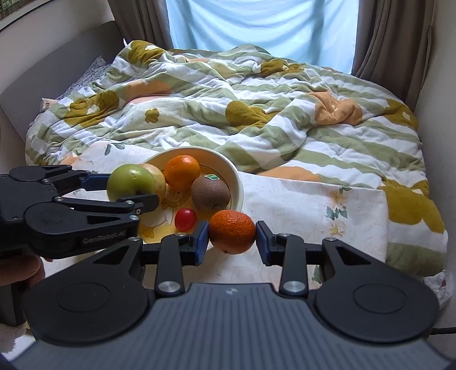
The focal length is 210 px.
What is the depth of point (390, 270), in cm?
5.3
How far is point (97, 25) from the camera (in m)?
1.02
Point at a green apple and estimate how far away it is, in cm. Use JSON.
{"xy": [130, 181], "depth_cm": 19.0}
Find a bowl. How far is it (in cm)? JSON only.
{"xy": [238, 182], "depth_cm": 29.4}
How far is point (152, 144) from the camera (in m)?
0.70
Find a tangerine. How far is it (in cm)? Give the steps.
Position in the image: (231, 231)
Endpoints: (232, 210), (232, 254)
Size in pixels = 254 - 210 = 44 px
Actual size: about 2.8 cm
Depth = focal length * actual size / size in pixels = 210 * 2.8 / 44 = 13.4 cm
